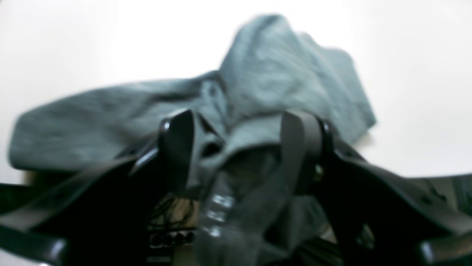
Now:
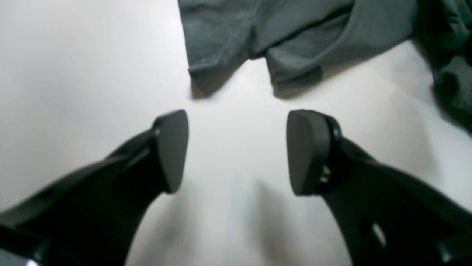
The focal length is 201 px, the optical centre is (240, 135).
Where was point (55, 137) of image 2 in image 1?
[90, 74]
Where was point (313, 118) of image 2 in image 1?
on the gripper
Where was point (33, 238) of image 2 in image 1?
on the gripper
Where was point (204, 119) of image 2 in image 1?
[195, 61]
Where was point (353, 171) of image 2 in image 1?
on the gripper
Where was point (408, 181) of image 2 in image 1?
on the gripper
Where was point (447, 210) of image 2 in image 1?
on the gripper
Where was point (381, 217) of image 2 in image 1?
on the gripper
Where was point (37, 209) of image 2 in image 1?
on the gripper
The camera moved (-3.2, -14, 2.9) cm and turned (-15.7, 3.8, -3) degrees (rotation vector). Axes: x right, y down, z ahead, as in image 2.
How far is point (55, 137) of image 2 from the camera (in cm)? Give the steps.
In image 1: (90, 74)
Lens distortion: small
Corrected for the turn = (90, 74) rotated by (15.7, -3.8, 3) degrees = (49, -10)
Shift in y = -10 - 137 = -147 px
Pixels from centre = -10 - 135 = -145 px
Depth = (focal length × move down - pixels from centre × move ahead) / shift = (201 × (-14) - (-145) × 2.9) / (-147) = (-2814 - (-420.5)) / (-147) = -2393.5 / (-147) = 16.3 cm
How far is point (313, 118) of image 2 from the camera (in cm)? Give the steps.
In image 1: it moves with the camera, so can't triangulate
Depth by eye ≈ 8.1 cm
